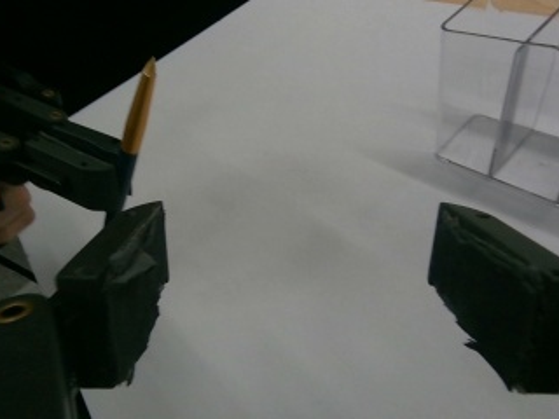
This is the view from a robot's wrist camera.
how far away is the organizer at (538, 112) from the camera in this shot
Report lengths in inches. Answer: Its depth is about 8.3 in.
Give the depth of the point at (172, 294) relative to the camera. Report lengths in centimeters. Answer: I'd say 27.2 cm.
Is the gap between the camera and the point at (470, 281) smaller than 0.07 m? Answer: no
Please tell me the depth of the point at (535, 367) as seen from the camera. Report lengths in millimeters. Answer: Approximately 71 mm.
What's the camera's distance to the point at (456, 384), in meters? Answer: I'd say 0.195 m.
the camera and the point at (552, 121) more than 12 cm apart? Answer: yes
